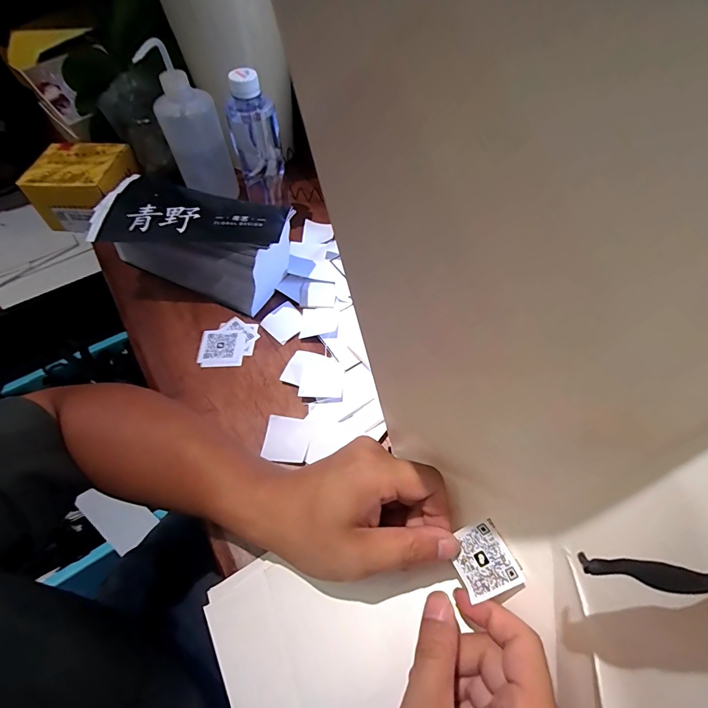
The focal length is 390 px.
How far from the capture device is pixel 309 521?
0.24 meters

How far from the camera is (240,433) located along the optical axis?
0.38 metres

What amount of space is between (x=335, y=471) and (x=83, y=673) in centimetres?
24.4

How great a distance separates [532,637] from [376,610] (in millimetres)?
104

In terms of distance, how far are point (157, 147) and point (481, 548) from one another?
66.2cm

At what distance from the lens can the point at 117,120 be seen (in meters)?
0.55

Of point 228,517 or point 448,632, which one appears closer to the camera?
point 448,632

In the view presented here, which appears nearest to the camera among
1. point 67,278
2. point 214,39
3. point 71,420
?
point 71,420

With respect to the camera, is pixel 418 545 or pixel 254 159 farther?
pixel 254 159

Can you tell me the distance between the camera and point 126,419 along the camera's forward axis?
32.8 centimetres

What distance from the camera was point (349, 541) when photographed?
234 mm

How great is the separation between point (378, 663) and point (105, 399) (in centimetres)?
30.4

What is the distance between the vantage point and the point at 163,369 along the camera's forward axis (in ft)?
1.41

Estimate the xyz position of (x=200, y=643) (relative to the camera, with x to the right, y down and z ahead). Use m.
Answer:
(-0.173, 0.326, 0.435)

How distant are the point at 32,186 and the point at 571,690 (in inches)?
28.75

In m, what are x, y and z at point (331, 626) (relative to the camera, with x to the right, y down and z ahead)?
(-0.016, 0.190, 0.269)

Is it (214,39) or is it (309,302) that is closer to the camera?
(309,302)

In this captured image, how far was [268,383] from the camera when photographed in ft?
1.36

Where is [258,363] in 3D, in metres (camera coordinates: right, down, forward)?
(-0.107, 0.010, 0.429)

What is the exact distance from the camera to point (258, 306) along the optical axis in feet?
1.52

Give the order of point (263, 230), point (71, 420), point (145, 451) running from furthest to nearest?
1. point (263, 230)
2. point (71, 420)
3. point (145, 451)

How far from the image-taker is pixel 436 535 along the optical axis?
0.801 feet

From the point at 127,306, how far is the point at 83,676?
362 millimetres
